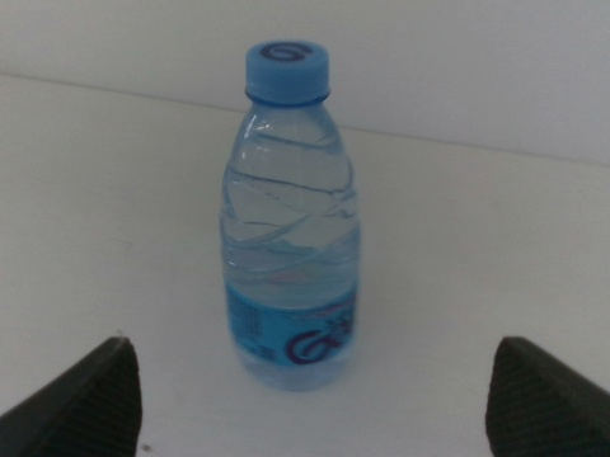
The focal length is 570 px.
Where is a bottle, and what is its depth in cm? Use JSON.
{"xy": [305, 194], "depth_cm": 22.8}
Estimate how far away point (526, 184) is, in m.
0.450
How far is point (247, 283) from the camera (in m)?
0.248
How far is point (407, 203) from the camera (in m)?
0.425
